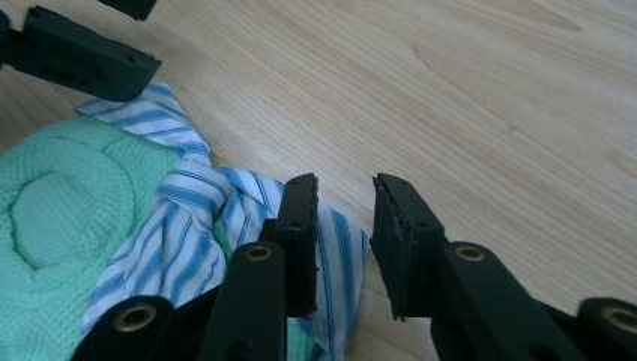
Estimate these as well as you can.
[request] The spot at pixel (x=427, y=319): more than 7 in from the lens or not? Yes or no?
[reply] no
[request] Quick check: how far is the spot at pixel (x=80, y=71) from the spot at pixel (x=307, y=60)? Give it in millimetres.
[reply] 93 mm
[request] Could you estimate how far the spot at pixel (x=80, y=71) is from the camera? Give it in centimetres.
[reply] 11.8 cm
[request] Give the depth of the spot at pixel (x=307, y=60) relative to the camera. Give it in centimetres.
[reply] 15.8 cm
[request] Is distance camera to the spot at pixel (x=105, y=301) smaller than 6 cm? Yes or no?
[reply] no
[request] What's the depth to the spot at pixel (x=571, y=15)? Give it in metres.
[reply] 0.151 m
